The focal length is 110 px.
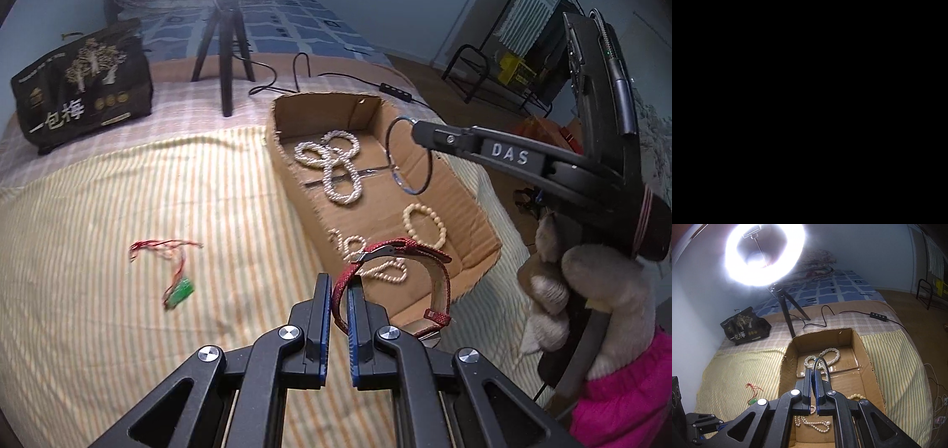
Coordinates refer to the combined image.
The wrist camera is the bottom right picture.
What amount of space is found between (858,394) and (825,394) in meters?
0.16

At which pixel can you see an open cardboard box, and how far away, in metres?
(787,361), 0.245 metres

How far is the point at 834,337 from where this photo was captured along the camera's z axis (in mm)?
273

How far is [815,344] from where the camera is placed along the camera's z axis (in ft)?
0.94

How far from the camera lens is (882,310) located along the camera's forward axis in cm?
37.2

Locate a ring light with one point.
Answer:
(765, 255)

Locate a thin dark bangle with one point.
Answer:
(823, 367)

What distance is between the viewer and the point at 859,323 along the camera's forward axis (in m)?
0.35

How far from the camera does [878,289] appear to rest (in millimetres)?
1243

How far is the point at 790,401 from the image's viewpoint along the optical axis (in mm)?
68

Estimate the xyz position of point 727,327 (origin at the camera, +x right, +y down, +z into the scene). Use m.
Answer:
(-0.396, -0.079, 0.390)

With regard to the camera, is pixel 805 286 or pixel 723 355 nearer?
pixel 723 355

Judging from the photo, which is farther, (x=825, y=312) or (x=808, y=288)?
(x=808, y=288)

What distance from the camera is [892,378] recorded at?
0.618 feet

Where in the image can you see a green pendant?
[752,401]

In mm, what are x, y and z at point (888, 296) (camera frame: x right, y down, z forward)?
(1063, -649, 1069)

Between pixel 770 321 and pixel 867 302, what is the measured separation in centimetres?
49.4

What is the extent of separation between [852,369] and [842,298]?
438mm

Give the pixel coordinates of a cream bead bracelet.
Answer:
(856, 395)

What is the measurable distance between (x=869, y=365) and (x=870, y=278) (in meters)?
1.64

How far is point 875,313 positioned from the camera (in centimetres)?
34.5

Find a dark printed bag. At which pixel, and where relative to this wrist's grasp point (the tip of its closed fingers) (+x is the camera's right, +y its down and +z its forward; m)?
[746, 325], offset (-0.276, -0.113, 0.260)
